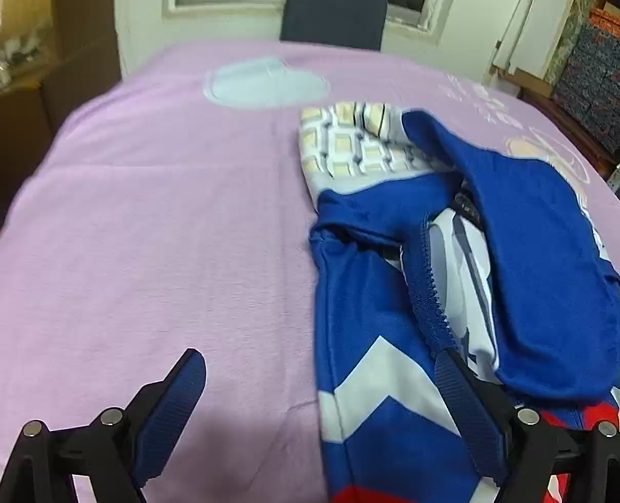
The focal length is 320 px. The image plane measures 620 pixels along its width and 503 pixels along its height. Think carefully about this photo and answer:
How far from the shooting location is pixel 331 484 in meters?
0.11

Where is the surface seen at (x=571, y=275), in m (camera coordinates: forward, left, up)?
(0.179, -0.198, -0.016)

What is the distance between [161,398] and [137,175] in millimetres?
198

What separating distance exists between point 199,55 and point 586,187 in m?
0.66

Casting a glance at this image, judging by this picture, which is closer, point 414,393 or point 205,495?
point 205,495

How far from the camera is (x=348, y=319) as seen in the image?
163 mm

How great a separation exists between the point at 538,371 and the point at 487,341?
0.05 metres

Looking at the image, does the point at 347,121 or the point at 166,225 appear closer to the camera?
the point at 166,225

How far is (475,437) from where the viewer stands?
2.68 inches

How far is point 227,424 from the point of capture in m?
0.12

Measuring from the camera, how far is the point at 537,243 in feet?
0.61

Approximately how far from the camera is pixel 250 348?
148 millimetres

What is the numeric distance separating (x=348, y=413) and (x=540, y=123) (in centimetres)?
70.4

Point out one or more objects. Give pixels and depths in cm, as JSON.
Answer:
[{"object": "long jacket", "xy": [382, 378], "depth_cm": 14.4}, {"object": "plain blue panel", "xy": [545, 285], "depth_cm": 16.8}]

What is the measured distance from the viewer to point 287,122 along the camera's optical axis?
11.57 inches

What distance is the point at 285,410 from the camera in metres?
0.13

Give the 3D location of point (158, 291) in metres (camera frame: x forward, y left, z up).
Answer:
(0.159, 0.084, -0.021)

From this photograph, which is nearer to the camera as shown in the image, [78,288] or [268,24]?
[78,288]
